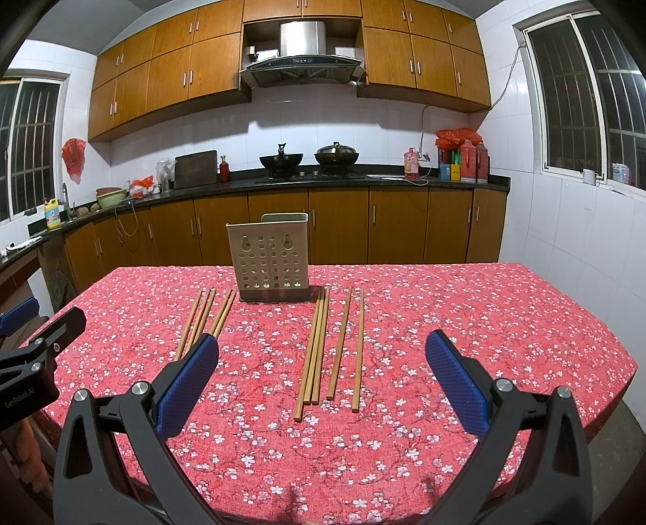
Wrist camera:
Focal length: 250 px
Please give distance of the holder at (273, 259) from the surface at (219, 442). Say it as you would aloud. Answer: Two hundred eighty-nine millimetres
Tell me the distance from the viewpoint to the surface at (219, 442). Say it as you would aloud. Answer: One hundred seventy-eight millimetres
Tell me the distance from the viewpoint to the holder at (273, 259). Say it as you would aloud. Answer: Four hundred five millimetres
